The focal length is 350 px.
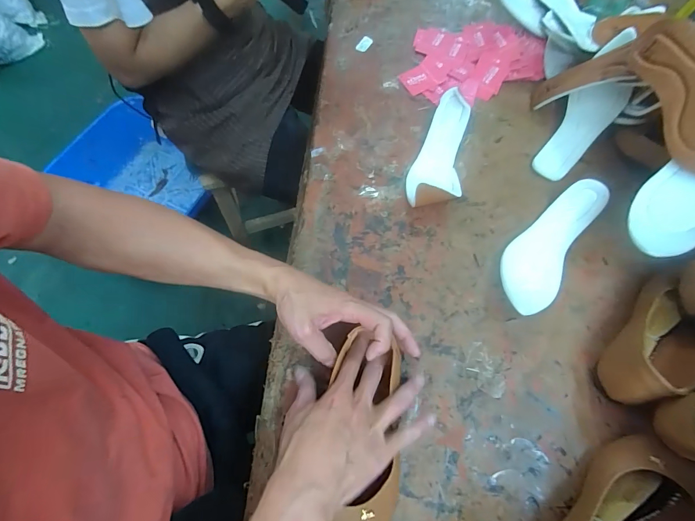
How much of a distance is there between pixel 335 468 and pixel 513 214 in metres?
0.413

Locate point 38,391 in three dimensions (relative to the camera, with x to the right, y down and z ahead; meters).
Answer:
(-0.233, 0.098, 0.263)

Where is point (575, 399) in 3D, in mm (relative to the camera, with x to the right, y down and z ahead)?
(269, 165, 414)

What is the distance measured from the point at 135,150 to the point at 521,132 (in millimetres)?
1473

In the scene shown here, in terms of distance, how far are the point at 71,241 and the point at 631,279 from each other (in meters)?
0.667

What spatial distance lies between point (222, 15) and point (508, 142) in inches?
18.56

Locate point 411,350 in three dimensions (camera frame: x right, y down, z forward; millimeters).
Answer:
(73, 102, 399)

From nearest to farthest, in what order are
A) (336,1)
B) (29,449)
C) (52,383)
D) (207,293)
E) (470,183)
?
(29,449) < (52,383) < (470,183) < (336,1) < (207,293)

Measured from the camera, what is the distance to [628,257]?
19.49 inches

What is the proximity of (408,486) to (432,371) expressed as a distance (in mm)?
123

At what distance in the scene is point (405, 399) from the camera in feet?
1.165

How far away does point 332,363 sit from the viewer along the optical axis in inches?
14.98

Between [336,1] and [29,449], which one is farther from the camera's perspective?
[336,1]

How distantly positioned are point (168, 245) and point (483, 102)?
55.3 cm

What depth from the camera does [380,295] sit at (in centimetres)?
46.0

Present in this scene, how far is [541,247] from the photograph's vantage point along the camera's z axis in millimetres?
490

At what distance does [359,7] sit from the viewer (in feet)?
2.324

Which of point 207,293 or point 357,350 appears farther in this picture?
point 207,293

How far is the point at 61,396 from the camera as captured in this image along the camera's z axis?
0.931 ft

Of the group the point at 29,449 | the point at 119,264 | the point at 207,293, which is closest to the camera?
the point at 29,449

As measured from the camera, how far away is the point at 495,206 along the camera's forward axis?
521 mm

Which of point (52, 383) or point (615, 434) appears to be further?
point (615, 434)

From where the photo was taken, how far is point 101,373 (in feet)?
1.199
